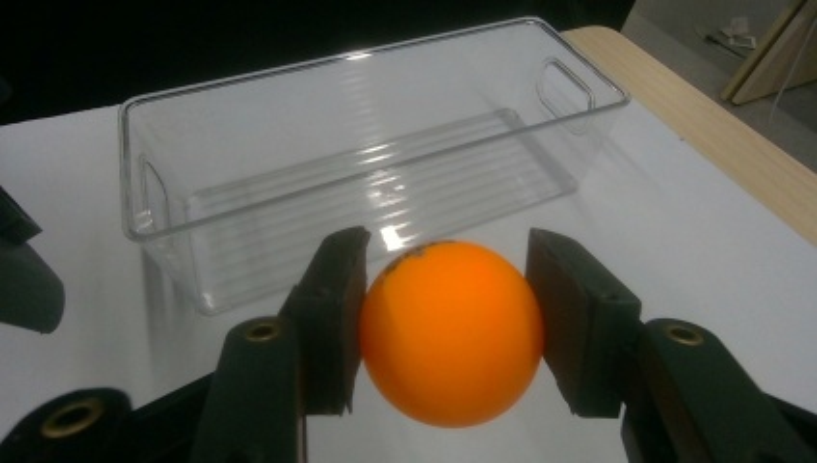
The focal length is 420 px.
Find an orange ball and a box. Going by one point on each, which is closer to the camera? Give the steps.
Orange ball: pixel (451, 328), depth ≈ 6.6 cm
Box: pixel (407, 139), depth ≈ 31.1 cm
Compare the depths: 6.6 < 31.1
Closer to the camera: orange ball
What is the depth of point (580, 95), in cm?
26.3
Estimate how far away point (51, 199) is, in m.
0.268
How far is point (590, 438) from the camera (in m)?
0.195
